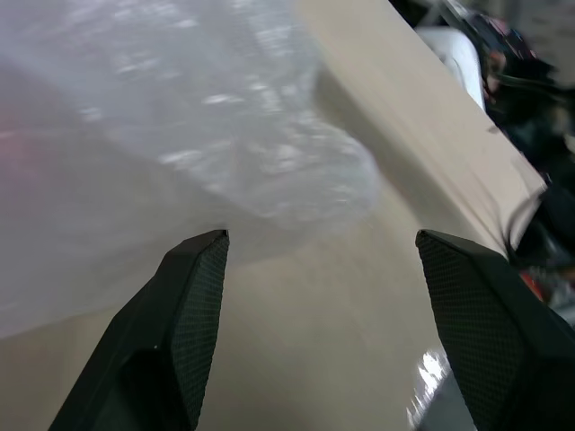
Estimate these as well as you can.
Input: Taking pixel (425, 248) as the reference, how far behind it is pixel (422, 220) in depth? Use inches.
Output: Around 7.5 inches
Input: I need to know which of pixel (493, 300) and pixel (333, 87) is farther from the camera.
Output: Pixel (333, 87)
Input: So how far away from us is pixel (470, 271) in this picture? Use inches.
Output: Around 2.9 inches
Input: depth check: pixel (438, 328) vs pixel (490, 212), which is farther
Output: Pixel (490, 212)
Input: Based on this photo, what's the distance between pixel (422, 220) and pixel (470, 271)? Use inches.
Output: Around 9.0 inches
